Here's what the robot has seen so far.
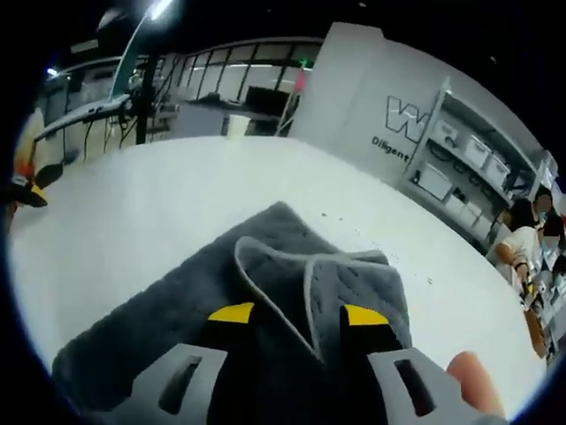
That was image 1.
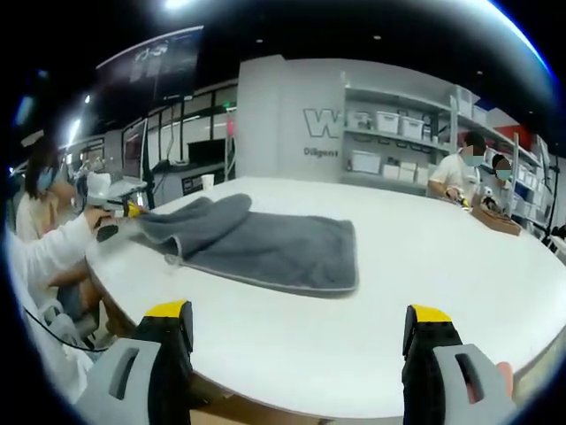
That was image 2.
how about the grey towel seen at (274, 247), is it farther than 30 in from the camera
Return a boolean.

false

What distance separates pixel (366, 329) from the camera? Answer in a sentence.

Pixel (366, 329) has a depth from the camera of 8.5 in.

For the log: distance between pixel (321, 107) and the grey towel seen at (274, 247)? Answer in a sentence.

The distance of pixel (321, 107) from the grey towel seen at (274, 247) is about 108.3 in.

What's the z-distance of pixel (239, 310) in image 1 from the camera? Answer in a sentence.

The z-distance from the camera to pixel (239, 310) in image 1 is 3.5 in.

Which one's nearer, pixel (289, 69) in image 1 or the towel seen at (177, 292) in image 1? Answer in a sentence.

Looking at pixel (289, 69) in image 1 and the towel seen at (177, 292) in image 1, the camera sits closer to the towel seen at (177, 292) in image 1.

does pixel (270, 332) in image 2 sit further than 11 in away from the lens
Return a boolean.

false

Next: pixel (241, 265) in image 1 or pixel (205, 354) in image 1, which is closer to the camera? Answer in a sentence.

In the comparison between pixel (241, 265) in image 1 and pixel (205, 354) in image 1, the closer to the camera is pixel (205, 354) in image 1.

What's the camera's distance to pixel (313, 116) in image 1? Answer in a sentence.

Along the camera's viewing axis, pixel (313, 116) in image 1 is 88.8 in out.

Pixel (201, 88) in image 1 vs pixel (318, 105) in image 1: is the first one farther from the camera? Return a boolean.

true

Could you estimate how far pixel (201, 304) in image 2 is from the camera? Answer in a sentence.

In camera coordinates, pixel (201, 304) in image 2 has a depth of 9.7 in.

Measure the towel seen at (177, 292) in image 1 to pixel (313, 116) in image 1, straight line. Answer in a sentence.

Between the towel seen at (177, 292) in image 1 and pixel (313, 116) in image 1, the distance is 103.2 in.

